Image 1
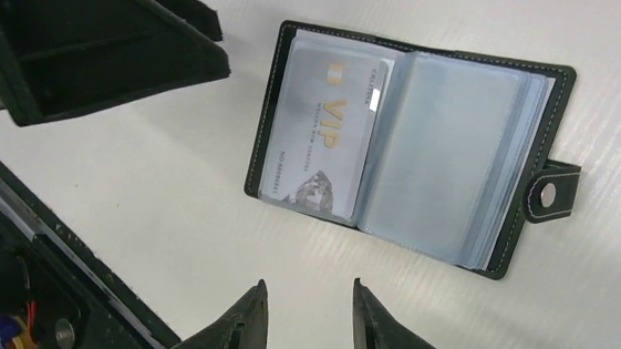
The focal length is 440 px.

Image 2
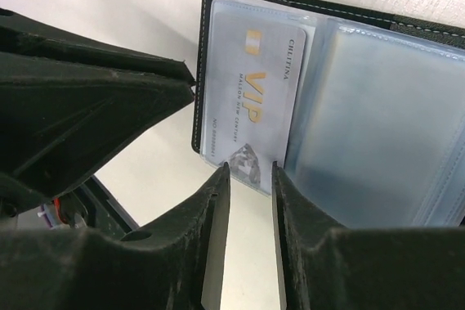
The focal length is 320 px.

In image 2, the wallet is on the right.
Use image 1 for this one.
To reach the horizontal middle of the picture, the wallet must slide left.
